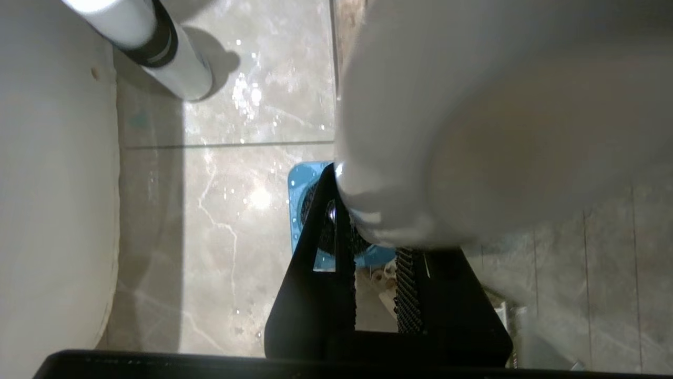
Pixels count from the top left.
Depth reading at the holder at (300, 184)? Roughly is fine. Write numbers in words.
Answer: Three hundred twenty-five millimetres
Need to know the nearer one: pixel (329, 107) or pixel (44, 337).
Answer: Pixel (44, 337)
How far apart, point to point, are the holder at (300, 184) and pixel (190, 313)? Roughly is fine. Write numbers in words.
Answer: Two hundred ninety millimetres
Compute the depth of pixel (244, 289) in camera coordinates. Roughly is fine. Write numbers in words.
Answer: Four hundred eighty-one millimetres
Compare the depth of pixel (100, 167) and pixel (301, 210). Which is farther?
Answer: Pixel (100, 167)
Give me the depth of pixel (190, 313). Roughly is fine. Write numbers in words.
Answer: Four hundred seventy-four millimetres
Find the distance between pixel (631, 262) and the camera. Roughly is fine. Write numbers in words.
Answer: Four hundred eighty-two millimetres
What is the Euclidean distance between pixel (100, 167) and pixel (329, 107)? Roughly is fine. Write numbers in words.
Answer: Three hundred eleven millimetres
